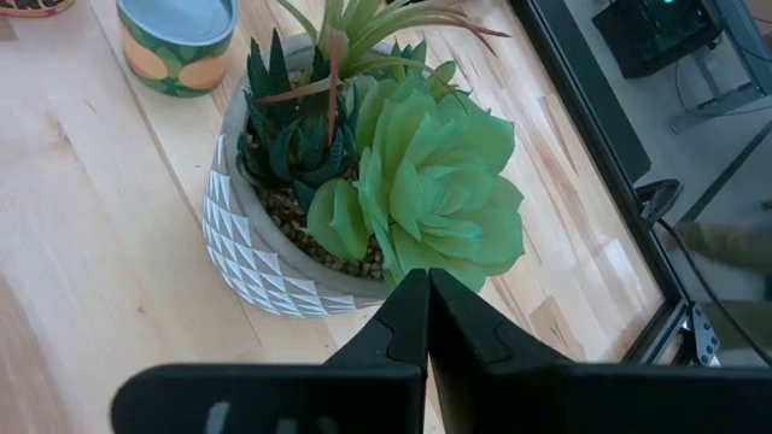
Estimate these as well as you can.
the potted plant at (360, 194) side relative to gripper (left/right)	left
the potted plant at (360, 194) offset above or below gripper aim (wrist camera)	1.7 cm up
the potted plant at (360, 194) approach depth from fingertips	3.3 cm
